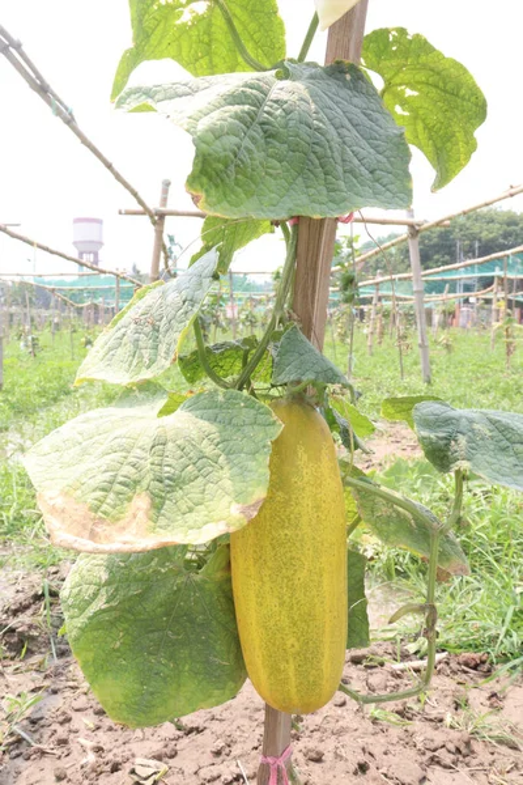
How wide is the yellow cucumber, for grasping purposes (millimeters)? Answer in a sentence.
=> A grasp on the yellow cucumber requires a jaw opening of about 89 mm.
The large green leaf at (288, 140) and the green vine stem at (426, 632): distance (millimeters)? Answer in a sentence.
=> The distance of the large green leaf at (288, 140) from the green vine stem at (426, 632) is about 463 mm.
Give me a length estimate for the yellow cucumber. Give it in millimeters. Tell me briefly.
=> End to end, the yellow cucumber spans about 243 mm.
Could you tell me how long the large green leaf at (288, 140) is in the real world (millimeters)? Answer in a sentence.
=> End to end, the large green leaf at (288, 140) spans about 217 mm.
